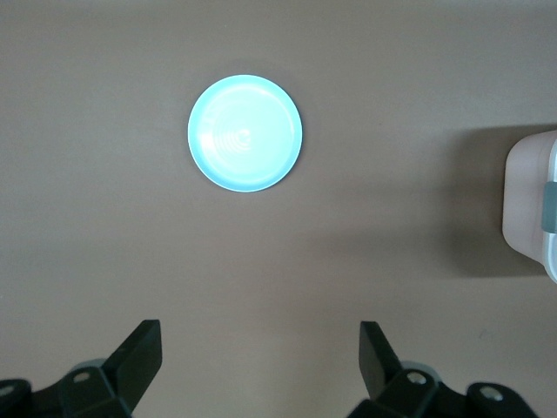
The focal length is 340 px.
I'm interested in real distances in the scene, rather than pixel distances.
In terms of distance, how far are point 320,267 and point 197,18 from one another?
0.458 metres

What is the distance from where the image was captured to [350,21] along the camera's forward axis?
531 millimetres

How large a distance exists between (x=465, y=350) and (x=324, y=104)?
0.508 metres

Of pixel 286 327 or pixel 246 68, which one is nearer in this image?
pixel 246 68

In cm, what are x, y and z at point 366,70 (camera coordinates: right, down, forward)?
(13.8, -23.0, 54.2)

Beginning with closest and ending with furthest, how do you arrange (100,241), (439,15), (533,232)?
(533,232)
(439,15)
(100,241)

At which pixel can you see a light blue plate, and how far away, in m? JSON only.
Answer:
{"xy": [245, 131], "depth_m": 0.555}

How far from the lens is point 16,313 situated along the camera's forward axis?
0.618 metres

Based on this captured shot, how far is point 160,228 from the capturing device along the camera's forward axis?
1.931 ft

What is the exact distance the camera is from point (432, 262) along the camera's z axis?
58.7cm

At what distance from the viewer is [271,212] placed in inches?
22.83

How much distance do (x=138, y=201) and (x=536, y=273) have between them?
70.5 centimetres

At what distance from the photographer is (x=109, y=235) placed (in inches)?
23.33

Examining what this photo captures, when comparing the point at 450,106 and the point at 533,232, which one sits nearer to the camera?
the point at 533,232

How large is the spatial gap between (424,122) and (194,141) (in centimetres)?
37.8

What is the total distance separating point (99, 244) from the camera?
59.5 cm

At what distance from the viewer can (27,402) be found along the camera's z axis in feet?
0.320

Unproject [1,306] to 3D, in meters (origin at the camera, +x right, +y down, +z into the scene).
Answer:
(-0.516, 0.173, 0.617)
